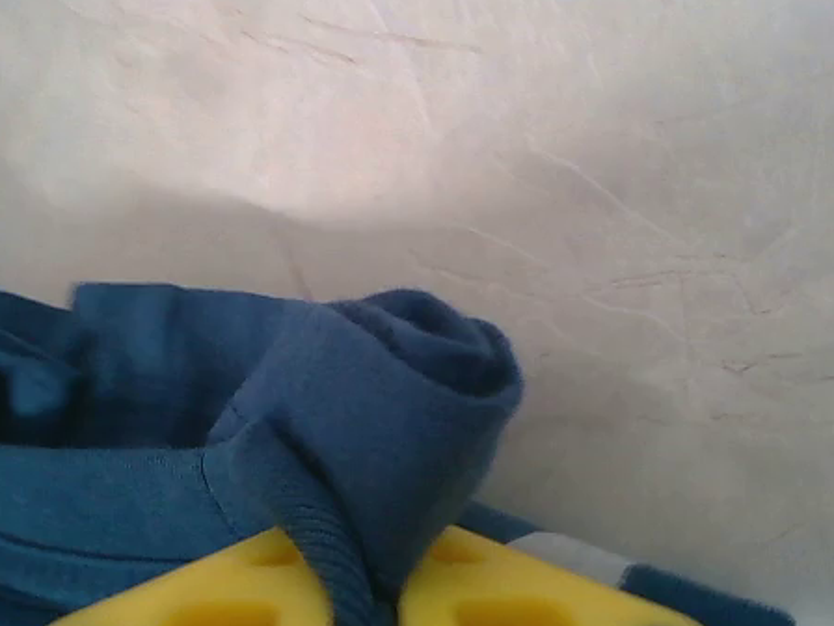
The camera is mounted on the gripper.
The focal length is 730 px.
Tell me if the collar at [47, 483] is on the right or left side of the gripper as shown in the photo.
Left.

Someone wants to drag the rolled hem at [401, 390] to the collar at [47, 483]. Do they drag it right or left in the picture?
Left.

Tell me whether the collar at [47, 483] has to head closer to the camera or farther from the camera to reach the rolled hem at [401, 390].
Closer.

